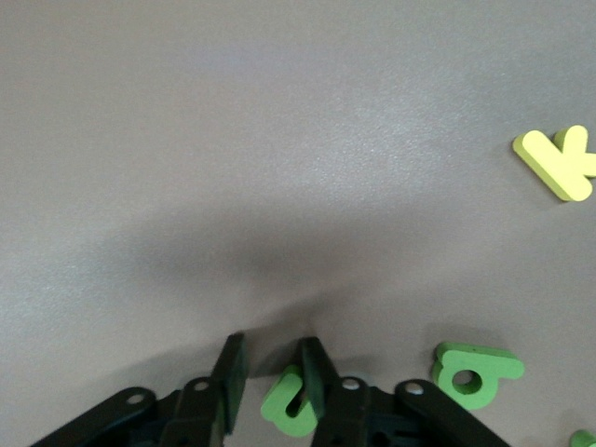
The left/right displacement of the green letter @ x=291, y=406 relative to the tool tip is 7 millimetres right.
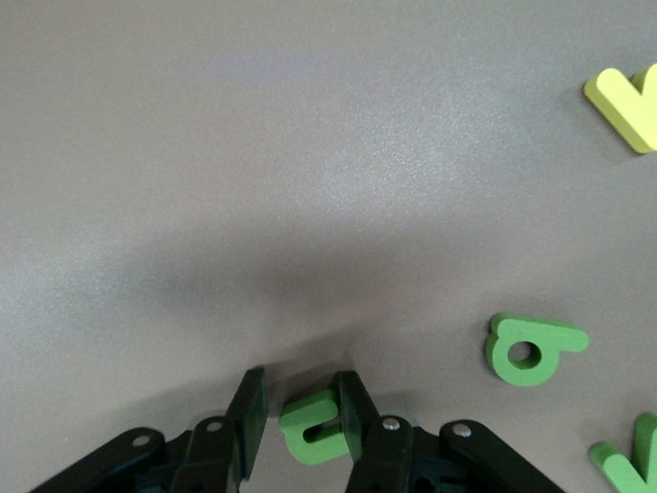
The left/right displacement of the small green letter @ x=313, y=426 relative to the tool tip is 4 millimetres right.
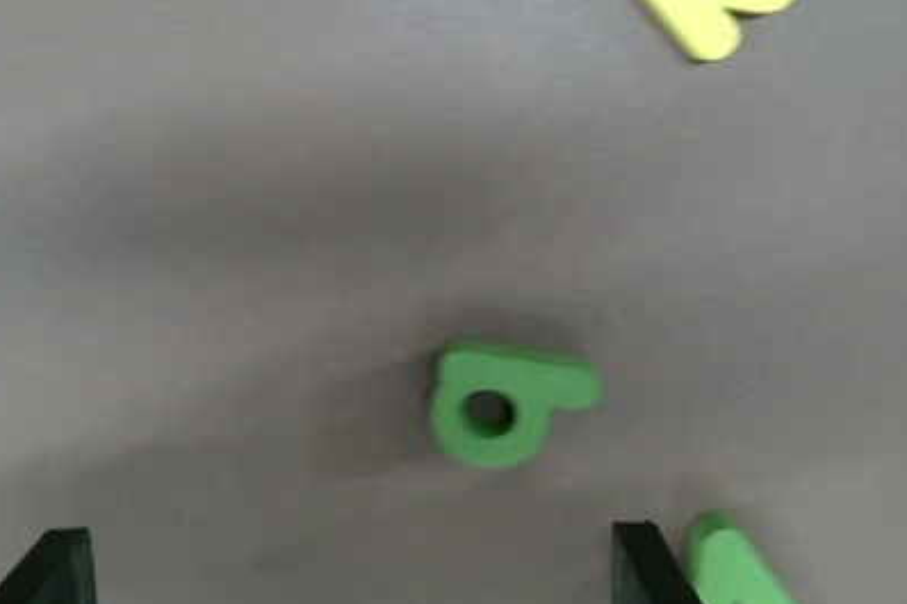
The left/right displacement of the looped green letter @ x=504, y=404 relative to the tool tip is 30 millimetres right.
